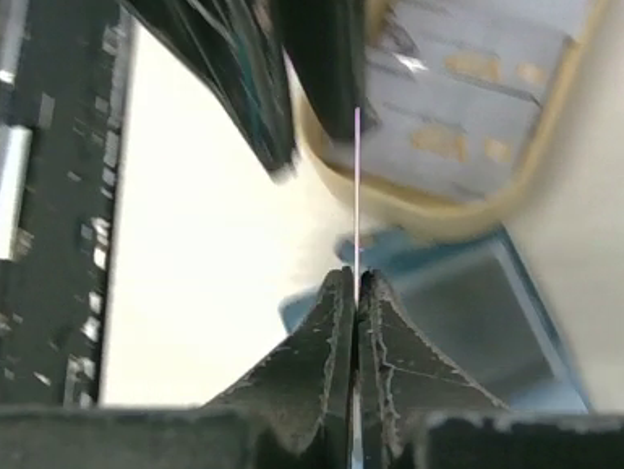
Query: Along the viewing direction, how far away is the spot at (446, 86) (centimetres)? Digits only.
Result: 31.3
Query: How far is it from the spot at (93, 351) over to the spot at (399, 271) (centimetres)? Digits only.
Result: 14.0
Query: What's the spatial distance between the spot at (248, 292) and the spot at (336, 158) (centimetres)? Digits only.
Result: 7.1
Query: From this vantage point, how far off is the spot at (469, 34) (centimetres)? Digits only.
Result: 32.0
